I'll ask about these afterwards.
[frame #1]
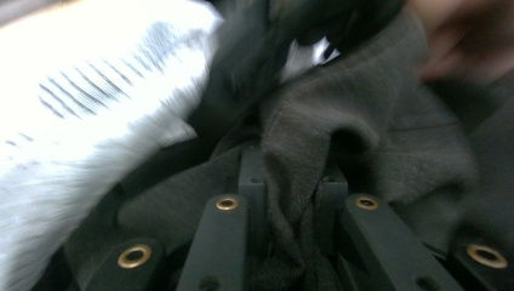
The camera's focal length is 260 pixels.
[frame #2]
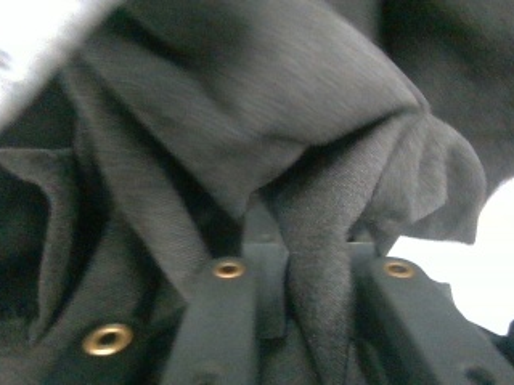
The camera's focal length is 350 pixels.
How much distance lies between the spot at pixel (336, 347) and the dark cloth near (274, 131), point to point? ~4.6 cm
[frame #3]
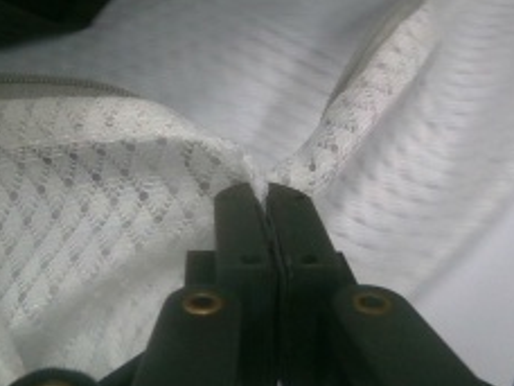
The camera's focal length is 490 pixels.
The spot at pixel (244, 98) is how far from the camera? Approximately 14.3 cm.
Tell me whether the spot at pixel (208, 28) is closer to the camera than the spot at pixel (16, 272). No.
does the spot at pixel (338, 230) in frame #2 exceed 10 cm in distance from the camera No.
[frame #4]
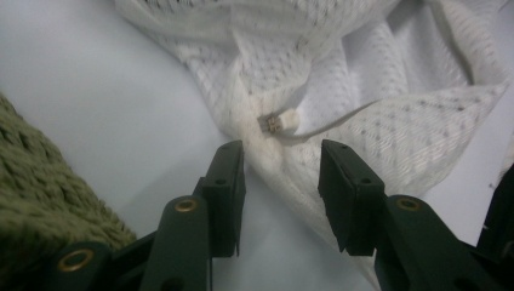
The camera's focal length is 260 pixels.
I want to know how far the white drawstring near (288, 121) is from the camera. 12.5 cm or so.
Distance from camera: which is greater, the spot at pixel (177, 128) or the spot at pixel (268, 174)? Probably the spot at pixel (177, 128).
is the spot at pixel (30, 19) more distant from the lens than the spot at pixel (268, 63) Yes.
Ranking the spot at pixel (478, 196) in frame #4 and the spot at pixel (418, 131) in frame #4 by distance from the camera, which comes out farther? I think the spot at pixel (478, 196) in frame #4.
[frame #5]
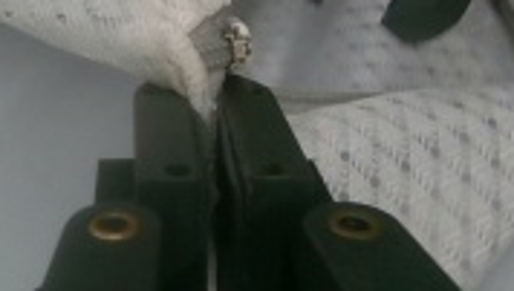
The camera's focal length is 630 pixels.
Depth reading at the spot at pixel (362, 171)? It's 13.7 cm away.
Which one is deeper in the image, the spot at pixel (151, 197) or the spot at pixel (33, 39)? The spot at pixel (33, 39) is farther.
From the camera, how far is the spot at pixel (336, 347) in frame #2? Close to 6.7 cm.
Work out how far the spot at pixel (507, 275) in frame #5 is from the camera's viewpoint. It's roughly 17.4 cm from the lens.
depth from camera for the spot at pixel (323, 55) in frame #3 15.9 cm or so.
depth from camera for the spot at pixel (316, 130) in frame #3 Roughly 13.8 cm from the viewpoint.
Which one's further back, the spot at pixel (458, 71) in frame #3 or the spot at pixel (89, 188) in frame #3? That's the spot at pixel (458, 71) in frame #3.
